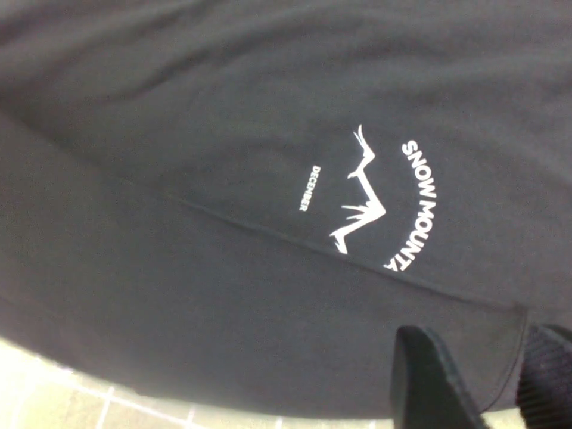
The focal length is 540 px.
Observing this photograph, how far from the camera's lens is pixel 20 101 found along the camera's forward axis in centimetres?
34.5

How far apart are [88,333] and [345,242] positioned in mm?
160

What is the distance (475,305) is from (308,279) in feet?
0.314

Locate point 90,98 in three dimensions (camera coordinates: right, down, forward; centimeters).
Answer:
(-12.3, -7.3, 34.1)

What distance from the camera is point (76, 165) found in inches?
13.18

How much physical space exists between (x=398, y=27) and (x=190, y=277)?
19.7 cm

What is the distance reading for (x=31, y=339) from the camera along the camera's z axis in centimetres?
31.9

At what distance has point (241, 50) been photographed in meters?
0.338

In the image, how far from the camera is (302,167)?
32.4 centimetres

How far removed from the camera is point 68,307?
31.9 cm

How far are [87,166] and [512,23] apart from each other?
0.900ft

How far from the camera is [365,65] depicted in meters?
0.334

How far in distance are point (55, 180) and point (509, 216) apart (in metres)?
0.272

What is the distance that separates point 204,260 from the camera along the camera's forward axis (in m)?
0.318

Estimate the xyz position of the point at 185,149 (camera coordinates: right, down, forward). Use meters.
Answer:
(-0.061, -0.040, 0.329)

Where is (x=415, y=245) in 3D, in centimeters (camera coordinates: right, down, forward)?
(7.5, 1.8, 31.4)

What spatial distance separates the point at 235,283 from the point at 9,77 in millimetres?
197

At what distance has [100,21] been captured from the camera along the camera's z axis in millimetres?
349
